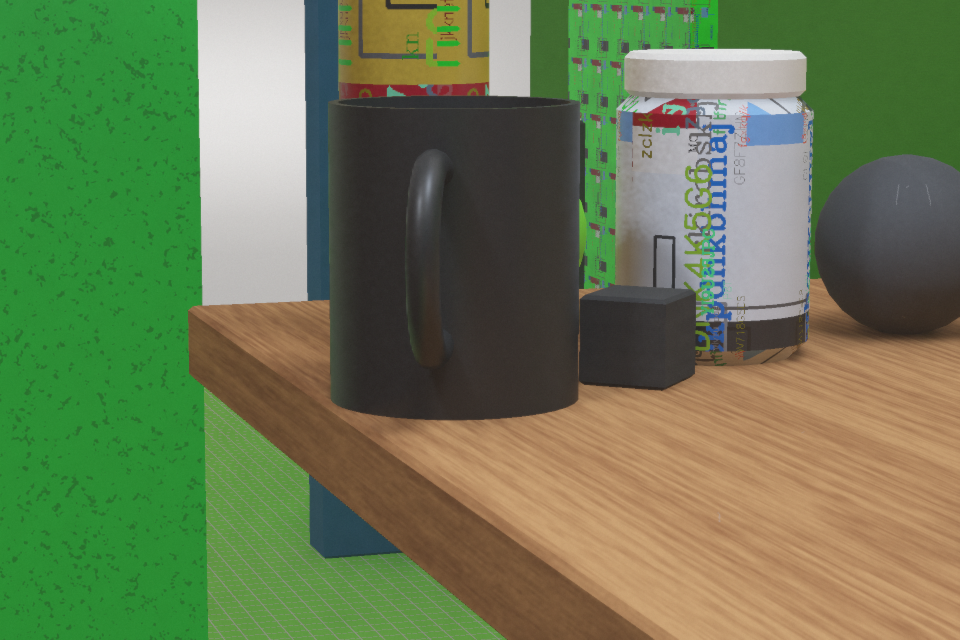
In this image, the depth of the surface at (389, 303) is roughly 710 millimetres.
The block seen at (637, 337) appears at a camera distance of 760 millimetres.
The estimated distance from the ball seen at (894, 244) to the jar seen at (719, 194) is 85 millimetres.
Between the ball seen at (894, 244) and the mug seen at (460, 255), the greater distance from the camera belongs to the ball.
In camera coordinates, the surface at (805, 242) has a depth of 815 millimetres.
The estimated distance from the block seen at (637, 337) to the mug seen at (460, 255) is 84 millimetres.
